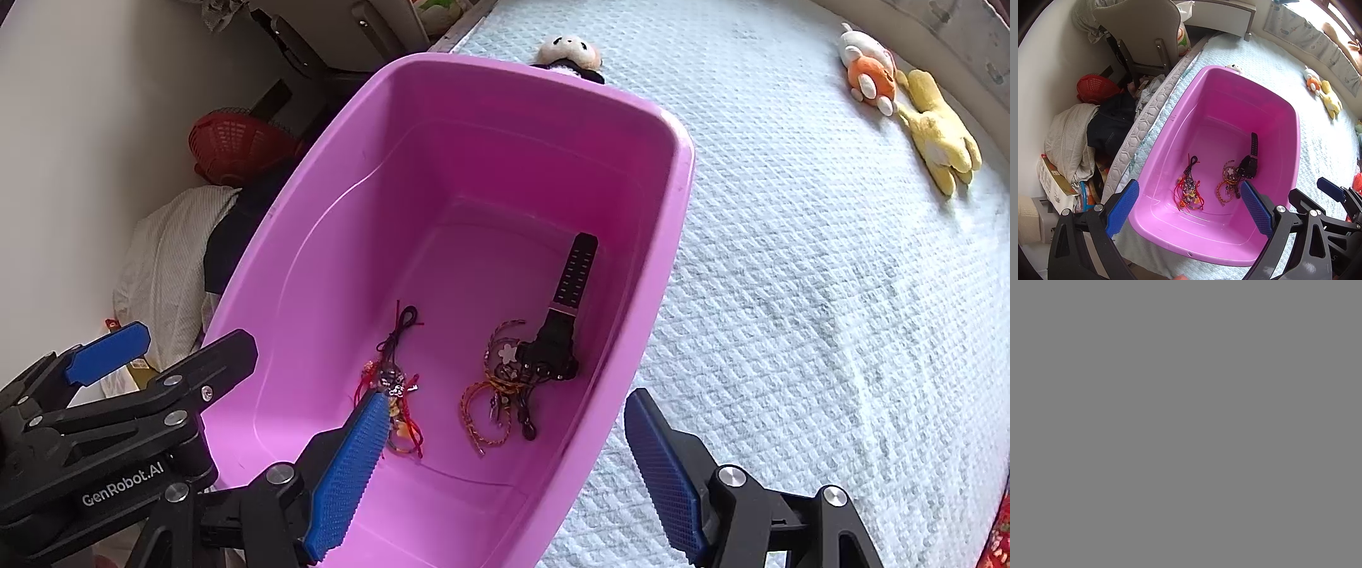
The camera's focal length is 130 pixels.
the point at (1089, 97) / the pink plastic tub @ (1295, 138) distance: 100.6 cm
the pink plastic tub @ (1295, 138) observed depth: 20.8 cm
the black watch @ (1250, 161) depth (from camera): 30.9 cm
